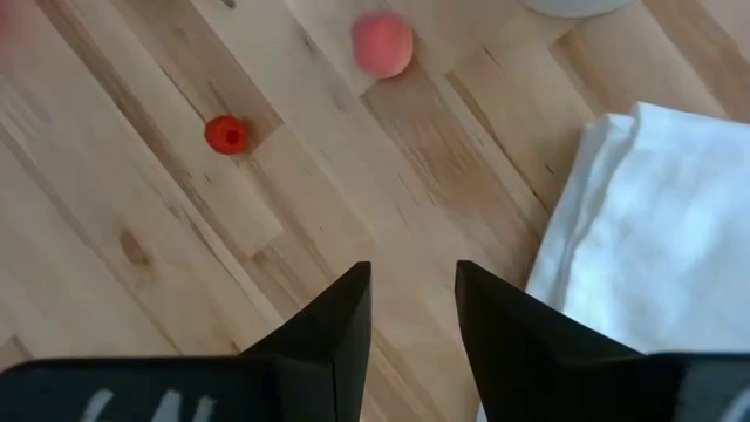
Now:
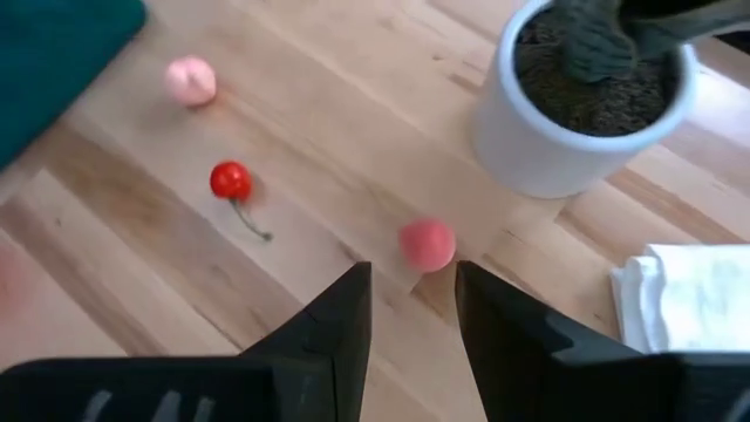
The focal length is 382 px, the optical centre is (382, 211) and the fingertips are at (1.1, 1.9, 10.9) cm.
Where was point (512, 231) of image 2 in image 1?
[492, 52]
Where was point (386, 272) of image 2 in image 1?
[338, 67]
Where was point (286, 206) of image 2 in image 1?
out of view
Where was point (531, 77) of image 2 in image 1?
out of view
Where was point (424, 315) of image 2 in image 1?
[370, 122]
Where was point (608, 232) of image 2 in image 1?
[608, 75]
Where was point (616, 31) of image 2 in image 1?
out of view
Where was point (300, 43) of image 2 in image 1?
out of view
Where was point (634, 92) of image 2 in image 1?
out of view
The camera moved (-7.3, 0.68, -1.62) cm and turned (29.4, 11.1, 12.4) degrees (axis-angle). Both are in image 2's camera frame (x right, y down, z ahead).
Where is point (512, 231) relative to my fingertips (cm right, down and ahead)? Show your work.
In image 1: (492, 52)
Lens distortion: small
With the camera's turn undone = (492, 52) rotated by (-29.4, -11.1, -12.4) degrees = (397, 247)
Parallax in x = 397 - 512 = -115 px
Pixels from centre = 397 - 382 = 15 px
Depth = (focal length * move right - pixels from centre * move ahead) / parallax = (382 * (-7.3) - 15 * (-1.62)) / (-115) = (-2788.6 - (-24.3)) / (-115) = -2764.3 / (-115) = 24.0 cm
Right of the camera = (x - centre x) * depth / focal length = (512 - 382) * 24.0 / 382 = 8.2 cm
Down from the camera = (y - centre y) * depth / focal length = (231 - 211) * 24.0 / 382 = 1.3 cm
From the fingertips = (right, down, depth) - fingertips = (8.2, 1.3, 24.0) - (1.1, 1.9, 10.9) = (7.1, -0.6, 13.1) cm
Is that point where the fingertips would close? no
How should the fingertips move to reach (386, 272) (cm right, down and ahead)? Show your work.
In image 1: (338, 67)
Lens distortion: small
With the camera's turn undone = (338, 67) rotated by (-29.4, -11.1, -12.4) degrees = (254, 288)
Parallax in x = 254 - 386 = -132 px
Pixels from centre = 254 - 382 = -128 px
Depth = (focal length * move right - pixels from centre * move ahead) / parallax = (382 * (-7.3) - (-128) * (-1.62)) / (-132) = (-2788.6 - 207.36) / (-132) = -2995.96 / (-132) = 22.7 cm
Right of the camera = (x - centre x) * depth / focal length = (386 - 382) * 22.7 / 382 = 0.2 cm
Down from the camera = (y - centre y) * depth / focal length = (272 - 211) * 22.7 / 382 = 3.6 cm
From the fingertips = (right, down, depth) - fingertips = (0.2, 3.6, 22.7) - (1.1, 1.9, 10.9) = (-0.9, 1.7, 11.8) cm
Is that point where the fingertips would close? no
